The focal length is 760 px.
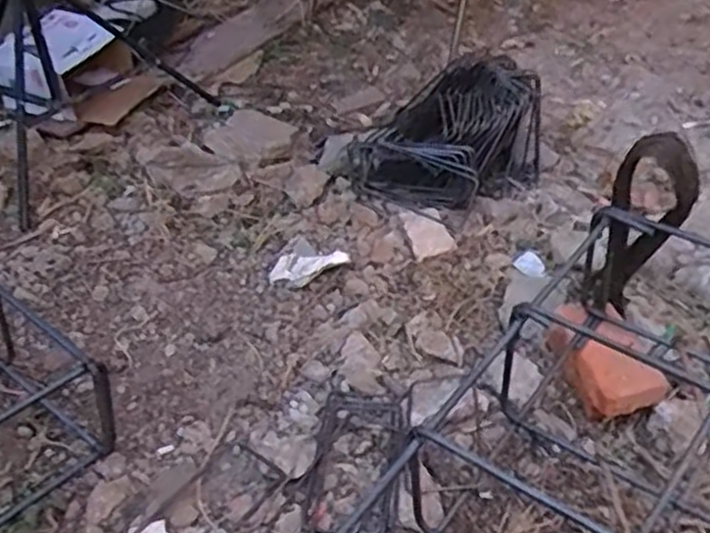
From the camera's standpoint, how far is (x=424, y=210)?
52.17 inches

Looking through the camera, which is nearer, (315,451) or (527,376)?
(315,451)

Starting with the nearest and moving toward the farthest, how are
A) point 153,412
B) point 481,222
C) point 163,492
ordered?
point 163,492
point 153,412
point 481,222

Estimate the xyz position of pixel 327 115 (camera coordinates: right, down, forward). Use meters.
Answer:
(-0.061, -0.334, 1.667)

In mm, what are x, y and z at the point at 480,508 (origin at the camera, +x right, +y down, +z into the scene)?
(143, 276, 867)

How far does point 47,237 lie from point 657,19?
154.9 cm

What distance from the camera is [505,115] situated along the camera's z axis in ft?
4.389

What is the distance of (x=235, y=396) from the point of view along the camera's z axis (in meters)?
1.009

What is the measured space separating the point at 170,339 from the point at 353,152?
0.535m

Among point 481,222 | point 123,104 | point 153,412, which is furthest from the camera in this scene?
point 123,104

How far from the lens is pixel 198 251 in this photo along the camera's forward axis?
124.9cm

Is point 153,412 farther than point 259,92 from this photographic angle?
No

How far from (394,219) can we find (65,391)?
62.8cm

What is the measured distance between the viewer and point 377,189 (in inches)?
54.27

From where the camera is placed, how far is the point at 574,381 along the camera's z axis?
40.22 inches

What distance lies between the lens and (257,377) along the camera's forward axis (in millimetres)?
1033

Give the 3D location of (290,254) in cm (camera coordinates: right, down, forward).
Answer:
(-10.7, -2.0, 125.0)

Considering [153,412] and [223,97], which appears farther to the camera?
[223,97]

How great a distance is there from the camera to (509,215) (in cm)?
134.9

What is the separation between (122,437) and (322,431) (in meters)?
0.250

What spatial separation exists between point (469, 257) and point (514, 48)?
83.0 cm

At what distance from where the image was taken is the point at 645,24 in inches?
75.46

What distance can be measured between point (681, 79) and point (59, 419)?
57.32 inches
